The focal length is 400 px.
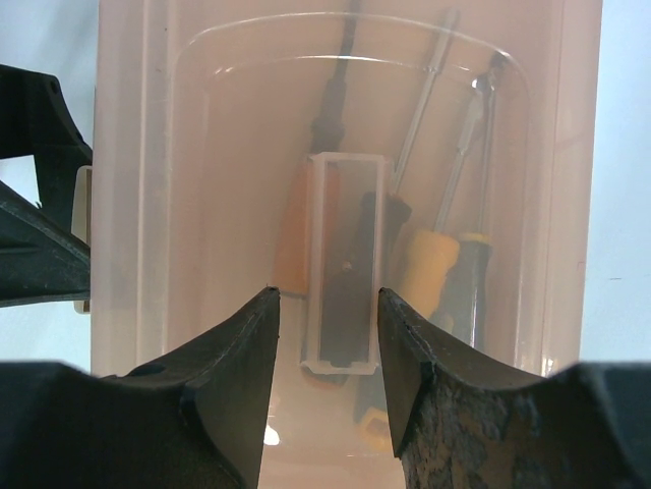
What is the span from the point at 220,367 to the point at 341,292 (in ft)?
0.30

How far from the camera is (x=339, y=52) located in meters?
0.19

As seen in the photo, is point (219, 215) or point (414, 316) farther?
point (219, 215)

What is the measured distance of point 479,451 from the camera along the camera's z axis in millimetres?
56

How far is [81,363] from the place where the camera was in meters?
0.35

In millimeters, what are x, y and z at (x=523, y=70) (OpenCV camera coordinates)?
(96, -88, 194)

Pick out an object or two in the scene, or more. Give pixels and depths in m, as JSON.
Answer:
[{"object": "orange handle", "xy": [290, 245], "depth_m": 0.182}, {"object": "lid", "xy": [203, 153], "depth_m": 0.182}, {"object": "yellow-handled screwdriver", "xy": [427, 269], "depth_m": 0.192}]

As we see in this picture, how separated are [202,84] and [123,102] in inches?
1.50

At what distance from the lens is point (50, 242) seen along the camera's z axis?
0.525 feet

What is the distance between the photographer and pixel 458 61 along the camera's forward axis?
0.631 feet

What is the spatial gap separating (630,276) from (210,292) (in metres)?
0.38

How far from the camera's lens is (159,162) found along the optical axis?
0.553 feet

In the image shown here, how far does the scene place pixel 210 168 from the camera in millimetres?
183

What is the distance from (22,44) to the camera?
1.089 feet

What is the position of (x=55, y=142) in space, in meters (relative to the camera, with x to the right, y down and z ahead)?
(-0.166, -0.065, 0.239)

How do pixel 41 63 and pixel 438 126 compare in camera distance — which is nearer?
pixel 438 126

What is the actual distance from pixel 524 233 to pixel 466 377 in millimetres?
154

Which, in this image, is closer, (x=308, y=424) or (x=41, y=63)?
(x=308, y=424)
